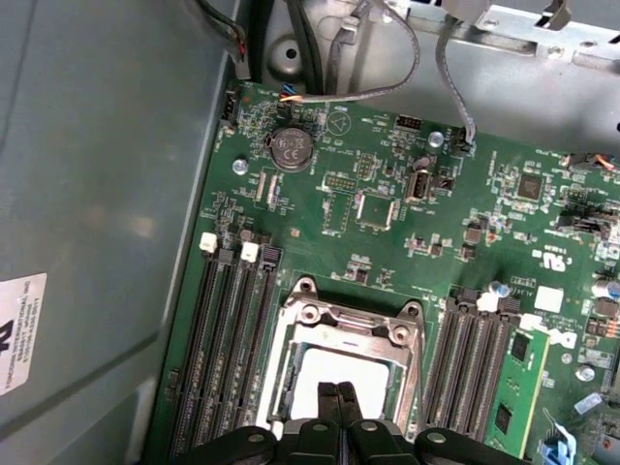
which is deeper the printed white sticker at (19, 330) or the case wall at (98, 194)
the case wall
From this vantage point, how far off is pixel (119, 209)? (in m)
~0.128m
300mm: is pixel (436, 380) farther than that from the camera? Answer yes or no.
no
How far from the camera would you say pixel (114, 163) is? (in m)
~0.119m
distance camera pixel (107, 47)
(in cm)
~10.2cm
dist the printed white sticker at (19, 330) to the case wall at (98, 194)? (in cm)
~4.2cm
